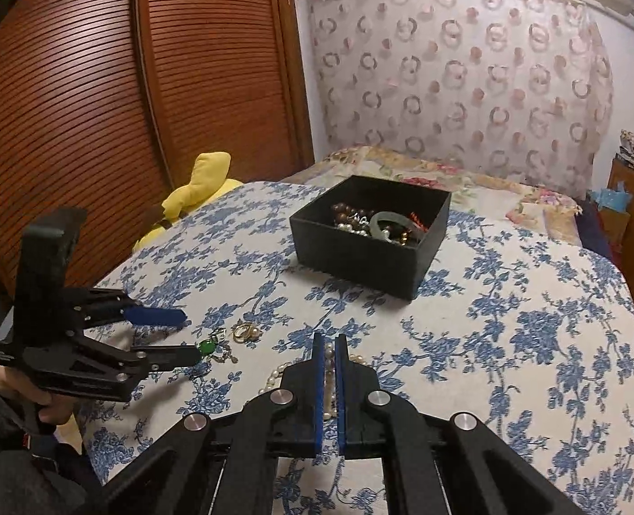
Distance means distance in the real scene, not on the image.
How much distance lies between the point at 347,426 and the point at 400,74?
219.3cm

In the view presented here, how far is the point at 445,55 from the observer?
4.542 feet

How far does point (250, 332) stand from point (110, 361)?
12.0 centimetres

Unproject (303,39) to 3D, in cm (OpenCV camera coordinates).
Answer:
(-13.7, -181.1, 176.2)

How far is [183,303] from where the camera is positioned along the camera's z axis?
271 millimetres

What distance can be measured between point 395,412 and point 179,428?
62 mm

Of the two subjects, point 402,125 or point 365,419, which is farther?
point 402,125

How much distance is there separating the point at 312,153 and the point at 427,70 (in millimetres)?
1242

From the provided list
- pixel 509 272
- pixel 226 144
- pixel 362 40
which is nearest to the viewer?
pixel 509 272

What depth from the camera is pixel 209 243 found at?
36.7 centimetres

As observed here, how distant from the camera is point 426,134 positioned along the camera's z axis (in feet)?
5.985

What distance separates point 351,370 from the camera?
0.094 m

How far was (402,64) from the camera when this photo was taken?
159.0cm

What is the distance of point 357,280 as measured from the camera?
258 millimetres

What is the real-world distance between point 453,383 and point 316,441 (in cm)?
14.3

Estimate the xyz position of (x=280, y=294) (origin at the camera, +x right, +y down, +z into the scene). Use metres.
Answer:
(-0.036, 0.036, 0.263)

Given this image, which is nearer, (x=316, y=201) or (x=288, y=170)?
(x=316, y=201)

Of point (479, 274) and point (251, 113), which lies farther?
point (251, 113)

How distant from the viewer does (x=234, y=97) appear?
3.184 feet

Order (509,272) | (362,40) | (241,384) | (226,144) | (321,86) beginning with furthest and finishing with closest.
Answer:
(321,86), (362,40), (226,144), (509,272), (241,384)

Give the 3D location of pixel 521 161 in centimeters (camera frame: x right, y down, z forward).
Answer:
(144.4, -72.3, 149.4)

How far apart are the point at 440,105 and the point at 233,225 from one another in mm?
1908

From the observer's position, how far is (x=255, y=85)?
1.040m
